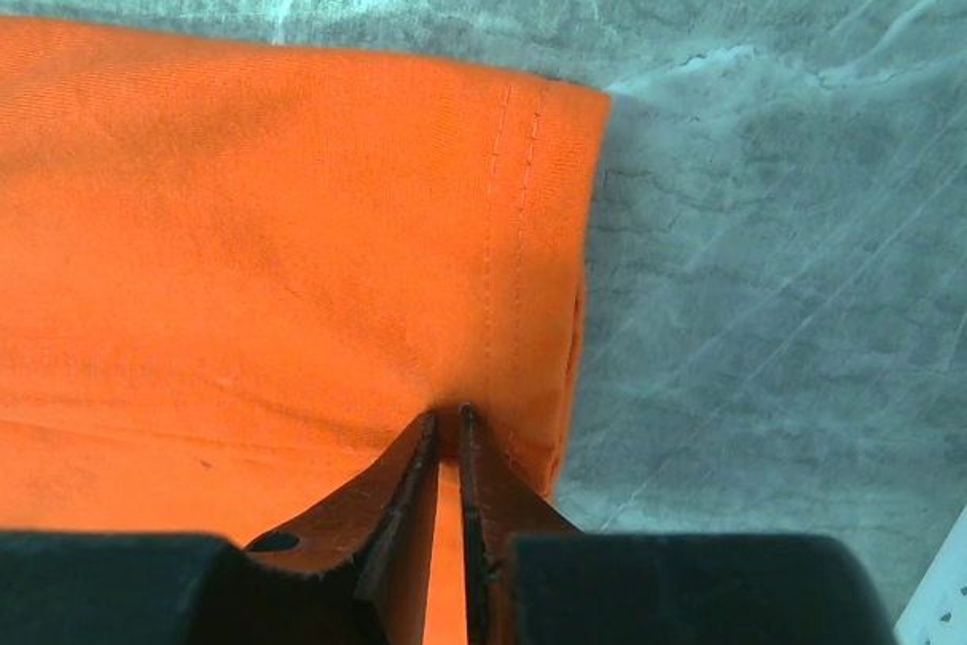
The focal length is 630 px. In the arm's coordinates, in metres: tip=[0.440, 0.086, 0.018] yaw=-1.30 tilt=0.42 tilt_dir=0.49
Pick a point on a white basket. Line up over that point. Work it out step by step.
White basket: at (932, 623)
Where the gripper would land: (447, 428)
Error right in the picture ~ 0.125 m
Error up in the picture ~ -0.051 m
Picture right, in the arm's axes = (cos(yaw), sin(yaw)) = (cos(-1.30), sin(-1.30)) = (0.267, -0.964)
Picture up, in the arm's axes = (-sin(yaw), cos(yaw)) = (0.964, 0.267)
Move = error right * picture right + error up * picture up = 0.125 * (0.267, -0.964) + (-0.051) * (0.964, 0.267) = (-0.016, -0.134) m
New position = tip + move = (0.440, 0.086) + (-0.016, -0.134) = (0.424, -0.048) m
Distance to move = sqrt((-0.016)**2 + (-0.134)**2) = 0.135 m
Lined up before the move (within 0.02 m)? 0.135 >= 0.02, so no
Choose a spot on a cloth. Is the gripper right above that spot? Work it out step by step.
Cloth: at (231, 257)
Where the gripper would land: (447, 428)
Error right in the picture ~ -0.045 m
Error up in the picture ~ 0.041 m
Picture right, in the arm's axes = (cos(yaw), sin(yaw)) = (cos(-1.30), sin(-1.30)) = (0.267, -0.964)
Picture up, in the arm's axes = (-sin(yaw), cos(yaw)) = (0.964, 0.267)
Move = error right * picture right + error up * picture up = -0.045 * (0.267, -0.964) + 0.041 * (0.964, 0.267) = (0.028, 0.054) m
New position = tip + move = (0.440, 0.086) + (0.028, 0.054) = (0.468, 0.140) m
Distance to move = sqrt(0.028**2 + 0.054**2) = 0.061 m
Lined up (within 0.02 m)? 0.061 >= 0.02, so no
